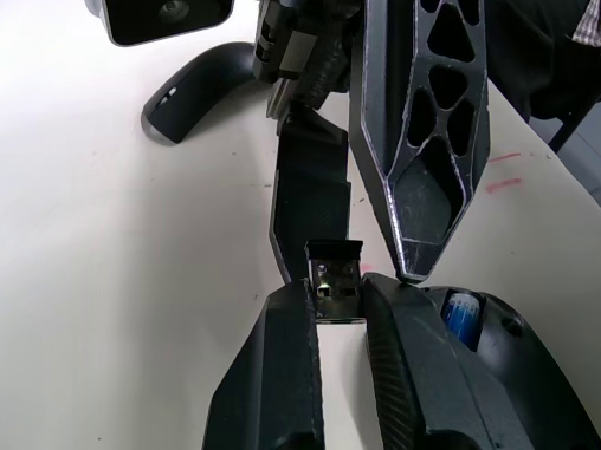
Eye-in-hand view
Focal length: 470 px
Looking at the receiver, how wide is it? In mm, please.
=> around 10 mm
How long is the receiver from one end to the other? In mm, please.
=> around 17 mm
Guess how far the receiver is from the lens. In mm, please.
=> around 96 mm
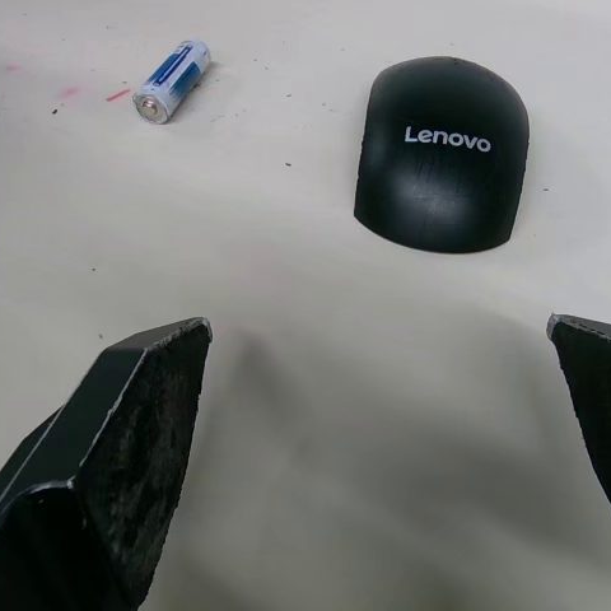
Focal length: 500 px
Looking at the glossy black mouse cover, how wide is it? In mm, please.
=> around 50 mm
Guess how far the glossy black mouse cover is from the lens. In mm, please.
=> around 142 mm
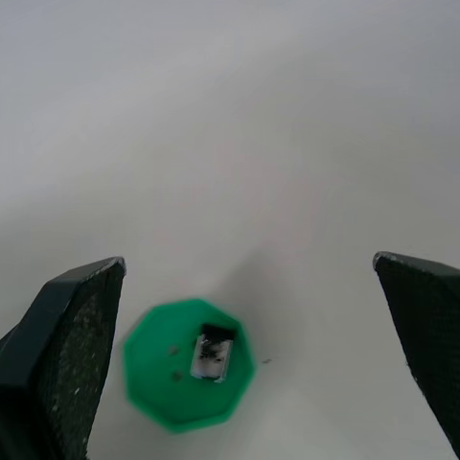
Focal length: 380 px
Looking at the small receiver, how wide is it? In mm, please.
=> around 13 mm
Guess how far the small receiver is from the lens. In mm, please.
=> around 137 mm
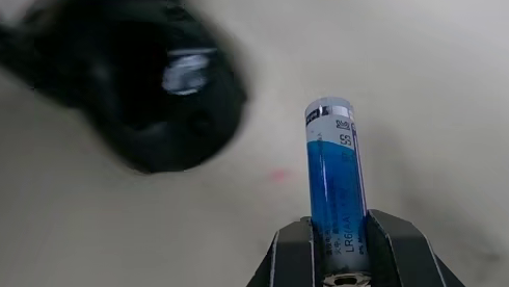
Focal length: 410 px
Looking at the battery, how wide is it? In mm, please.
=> around 13 mm
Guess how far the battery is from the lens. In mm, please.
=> around 97 mm
